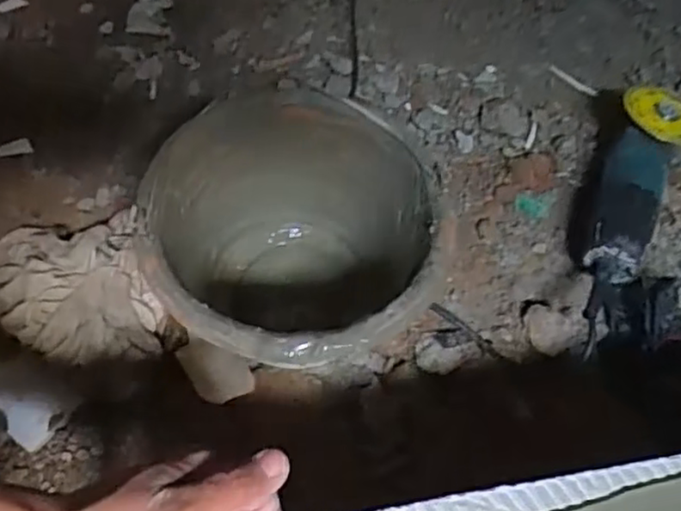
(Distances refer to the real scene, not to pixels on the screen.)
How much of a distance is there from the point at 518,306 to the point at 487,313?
0.032 meters

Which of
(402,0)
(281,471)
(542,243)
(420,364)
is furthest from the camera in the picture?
(402,0)

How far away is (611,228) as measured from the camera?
693 mm

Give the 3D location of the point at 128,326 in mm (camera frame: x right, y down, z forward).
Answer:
(-198, 66, 615)

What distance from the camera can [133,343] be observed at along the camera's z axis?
0.611 metres

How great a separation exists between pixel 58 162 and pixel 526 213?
1.776 ft

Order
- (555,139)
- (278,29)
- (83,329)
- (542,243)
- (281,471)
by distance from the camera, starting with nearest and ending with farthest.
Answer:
(281,471) → (83,329) → (542,243) → (555,139) → (278,29)

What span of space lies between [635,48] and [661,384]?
51.3cm

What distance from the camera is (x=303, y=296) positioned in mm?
686

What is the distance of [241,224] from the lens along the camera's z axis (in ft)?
2.219

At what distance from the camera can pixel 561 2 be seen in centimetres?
99.8

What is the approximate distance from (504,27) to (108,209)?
62.2cm

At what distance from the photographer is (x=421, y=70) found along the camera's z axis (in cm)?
89.1

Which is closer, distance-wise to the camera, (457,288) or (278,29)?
(457,288)

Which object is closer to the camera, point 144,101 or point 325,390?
point 325,390

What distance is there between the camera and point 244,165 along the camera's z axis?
616mm

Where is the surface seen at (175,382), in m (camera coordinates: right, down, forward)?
(-0.152, 0.116, 0.613)

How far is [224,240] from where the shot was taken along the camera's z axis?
0.690 metres

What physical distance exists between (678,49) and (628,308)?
456 millimetres

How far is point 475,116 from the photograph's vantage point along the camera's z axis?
0.839 m

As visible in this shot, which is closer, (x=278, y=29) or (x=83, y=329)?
(x=83, y=329)

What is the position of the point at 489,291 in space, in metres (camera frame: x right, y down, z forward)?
(0.153, 0.036, 0.705)

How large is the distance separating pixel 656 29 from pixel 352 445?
753mm
